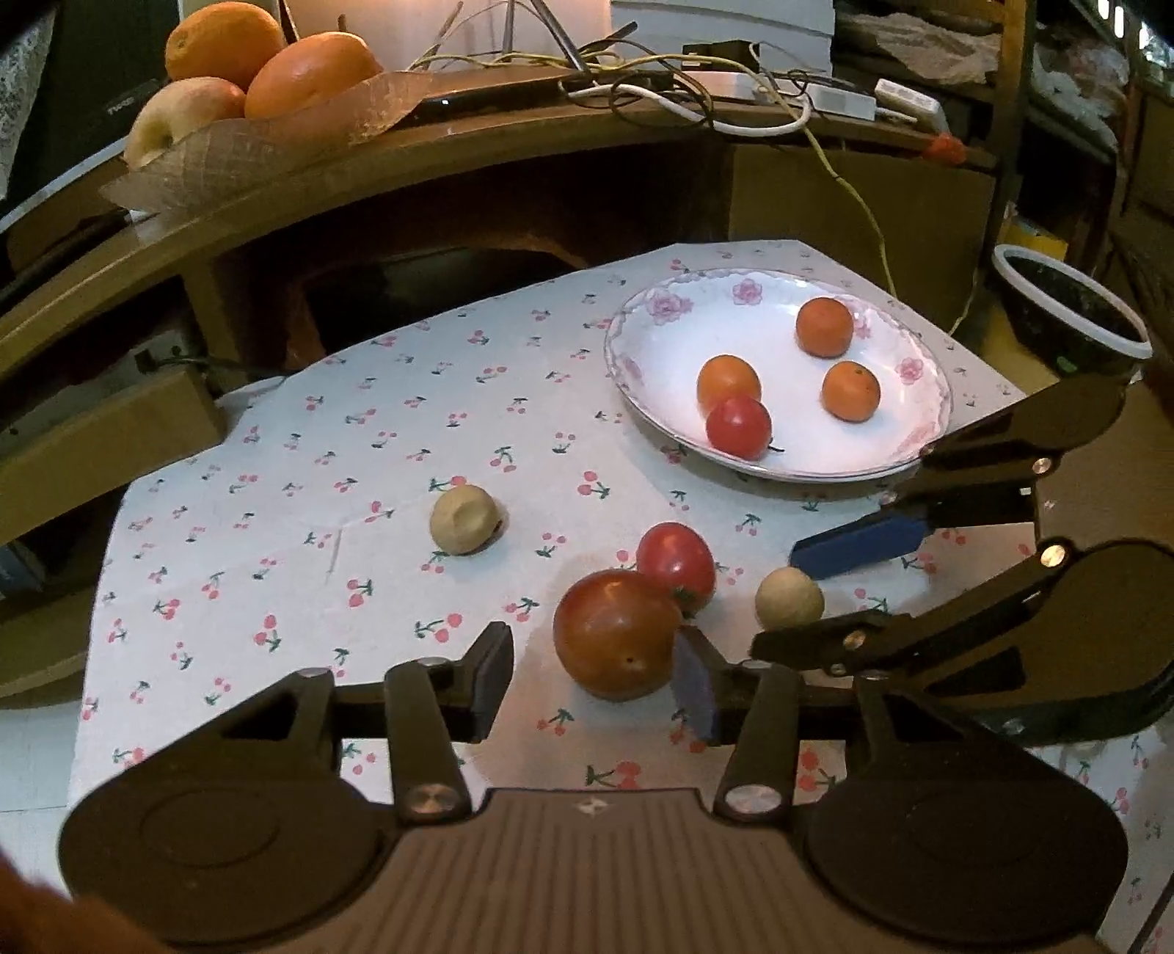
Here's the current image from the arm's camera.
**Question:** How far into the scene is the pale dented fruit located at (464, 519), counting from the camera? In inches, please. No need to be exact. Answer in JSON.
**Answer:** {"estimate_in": 8}

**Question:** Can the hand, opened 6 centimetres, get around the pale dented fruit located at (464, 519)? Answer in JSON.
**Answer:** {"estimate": true}

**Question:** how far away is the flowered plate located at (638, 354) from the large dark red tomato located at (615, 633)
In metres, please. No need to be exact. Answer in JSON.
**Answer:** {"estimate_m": 0.17}

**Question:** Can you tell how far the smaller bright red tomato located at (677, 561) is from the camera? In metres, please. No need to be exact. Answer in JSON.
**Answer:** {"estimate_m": 0.19}

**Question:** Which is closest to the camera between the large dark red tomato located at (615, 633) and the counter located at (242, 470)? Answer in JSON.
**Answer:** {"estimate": "large dark red tomato"}

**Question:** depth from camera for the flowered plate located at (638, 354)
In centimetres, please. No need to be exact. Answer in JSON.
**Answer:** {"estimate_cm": 27}

